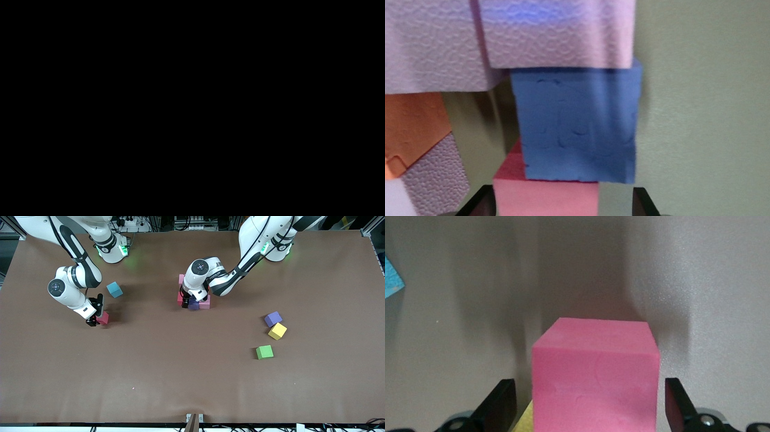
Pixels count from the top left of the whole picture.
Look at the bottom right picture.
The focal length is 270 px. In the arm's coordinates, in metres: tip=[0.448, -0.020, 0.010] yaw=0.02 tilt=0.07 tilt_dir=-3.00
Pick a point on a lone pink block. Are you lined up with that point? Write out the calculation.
Lone pink block: at (593, 390)
Going straight down, the gripper lands at: (590, 385)
Offset right in the image ≈ 0.006 m
Offset up in the image ≈ 0.018 m
Image right, in the arm's axes = (cos(yaw), sin(yaw)) = (cos(0.02), sin(0.02)) = (1.000, 0.020)
Image up, in the arm's axes = (-sin(yaw), cos(yaw)) = (-0.020, 1.000)
Move = offset right · image right + offset up · image up = 0.006 · (1.000, 0.020) + 0.018 · (-0.020, 1.000) = (0.006, 0.018) m
Goal = tip + move = (0.448, -0.020) + (0.006, 0.018) = (0.454, -0.002) m
Distance to move = √(0.006² + 0.018²) = 0.019 m
Lined up (within 0.02 m)? 0.019 < 0.02, so yes
